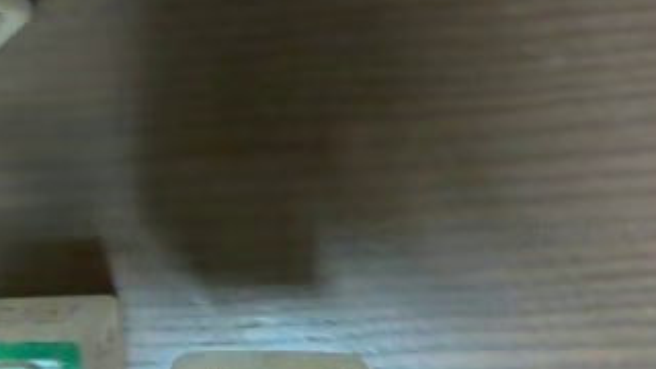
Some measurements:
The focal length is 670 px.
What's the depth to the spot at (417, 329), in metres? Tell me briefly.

From the lens, the spot at (417, 329) is about 0.148 metres away.

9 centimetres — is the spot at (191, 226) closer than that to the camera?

No

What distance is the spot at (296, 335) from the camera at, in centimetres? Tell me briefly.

The depth of the spot at (296, 335) is 14.5 centimetres.

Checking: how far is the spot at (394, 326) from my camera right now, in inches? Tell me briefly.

The range from the camera to the spot at (394, 326) is 5.8 inches.

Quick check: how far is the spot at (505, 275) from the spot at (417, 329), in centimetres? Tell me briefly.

Measured in 3D, the distance from the spot at (505, 275) to the spot at (417, 329) is 2.2 centimetres.

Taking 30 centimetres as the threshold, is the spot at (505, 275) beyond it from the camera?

No

